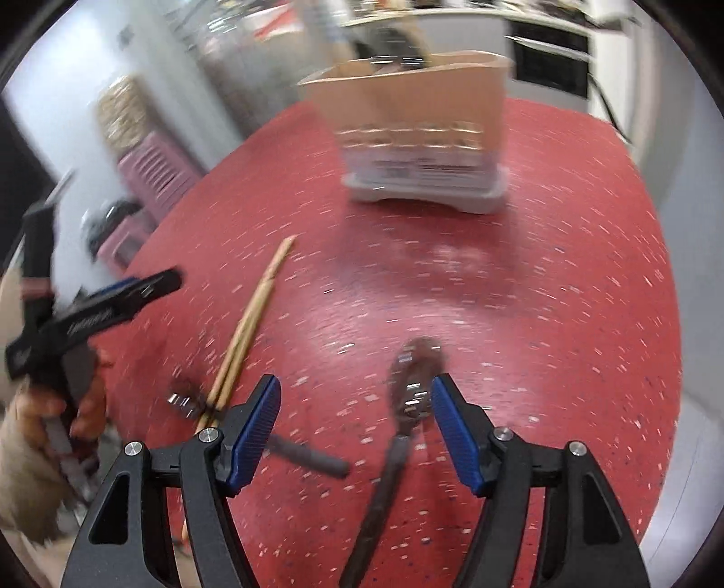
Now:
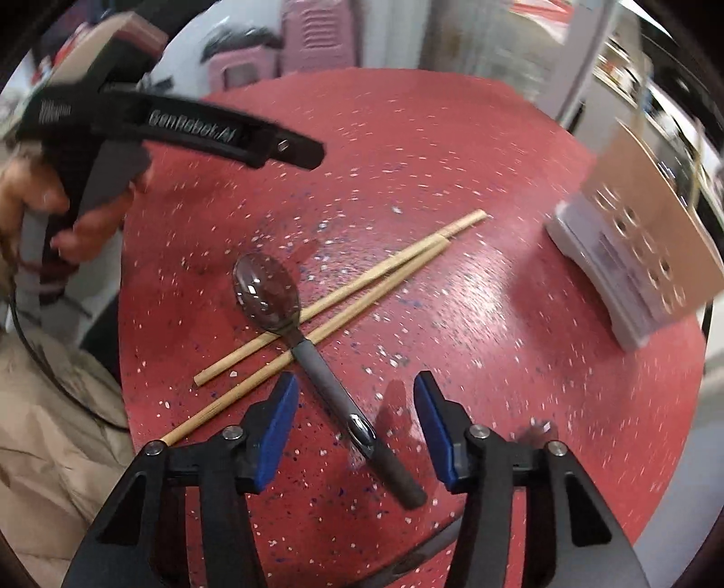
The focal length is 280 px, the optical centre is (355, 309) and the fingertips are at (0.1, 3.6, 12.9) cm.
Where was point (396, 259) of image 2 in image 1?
[244, 322]
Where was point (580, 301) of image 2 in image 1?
[411, 221]
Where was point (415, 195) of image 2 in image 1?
[245, 267]
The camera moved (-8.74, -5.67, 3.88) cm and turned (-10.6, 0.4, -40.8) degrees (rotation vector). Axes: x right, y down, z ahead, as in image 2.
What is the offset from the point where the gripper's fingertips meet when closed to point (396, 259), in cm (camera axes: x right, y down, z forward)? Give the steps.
Match in image 1: (244, 322)
Lens distortion: small
Corrected for the turn = (244, 322) rotated by (10.6, -0.4, 40.8) degrees = (275, 195)
Disparity in x = 275 − 396 = -121 px
Pixels from centre = 275 − 355 = -80 px
Depth = (focal length × move right − pixels from centre × move ahead) / disparity = (280 × (-8.74) − (-80) × 3.88) / (-121) = (-2447.2 − (-310.4)) / (-121) = -2136.8 / (-121) = 17.7 cm
Right of the camera = (x − centre x) × depth / focal length = (396 − 355) × 17.7 / 280 = 2.6 cm
Down from the camera = (y − centre y) × depth / focal length = (259 − 309) × 17.7 / 280 = -3.2 cm
From the fingertips = (right, down, depth) − fingertips = (2.6, -3.2, 17.7) − (0.1, 3.6, 12.9) = (2.5, -6.8, 4.8) cm
Is that point where the fingertips would close? no
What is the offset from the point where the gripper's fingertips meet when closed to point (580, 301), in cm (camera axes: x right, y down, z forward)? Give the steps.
Match in image 1: (411, 221)
Lens distortion: too large to triangulate
Depth by eye ≈ 17.3 cm
Right of the camera ≈ 18.4 cm
Down from the camera ≈ -0.6 cm
From the fingertips = (right, down, depth) − fingertips = (18.4, -0.6, 17.3) − (0.1, 3.6, 12.9) = (18.3, -4.2, 4.4) cm
Is that point where the fingertips would close? no
